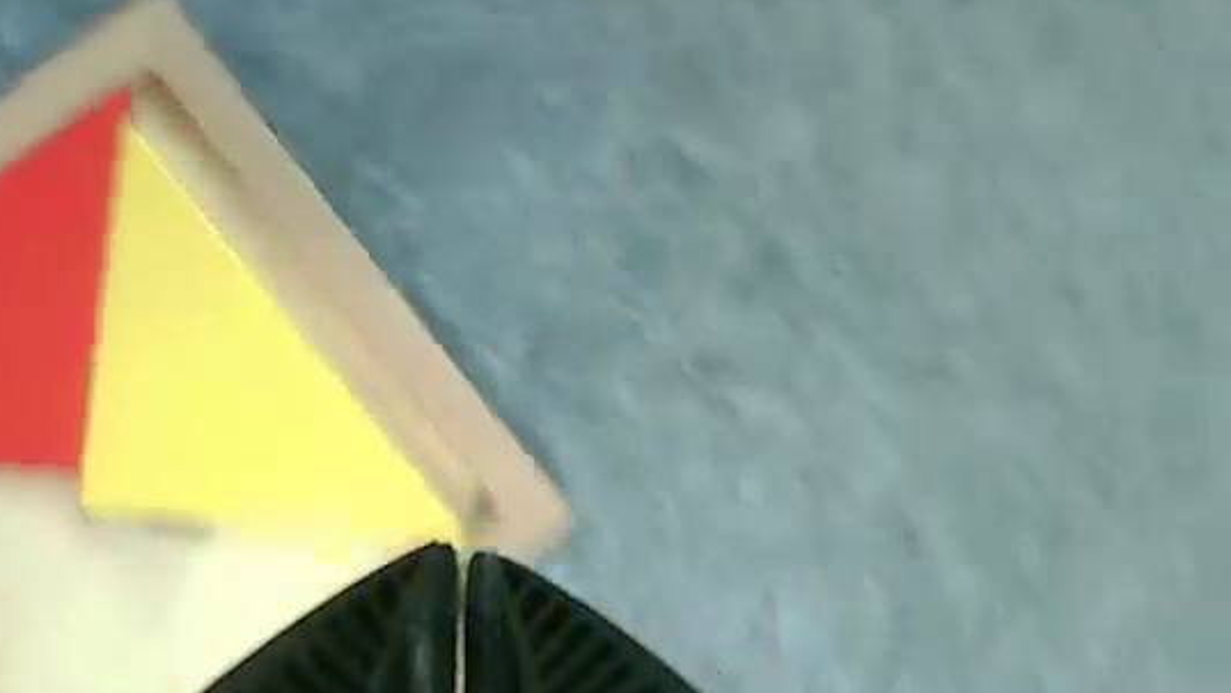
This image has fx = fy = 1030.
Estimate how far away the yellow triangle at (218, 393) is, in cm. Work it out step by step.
True span ≈ 4.7 cm
Edges: (85, 504), (297, 329)
Span in the image = √((297 - 85)² + (504 - 329)²) = 275 px
Depth = focal length × true span / span in the image = 1030 × 4.7 / 275 = 17.6 cm
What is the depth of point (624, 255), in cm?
19.9
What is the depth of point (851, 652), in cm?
21.1
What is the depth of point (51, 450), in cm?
17.7
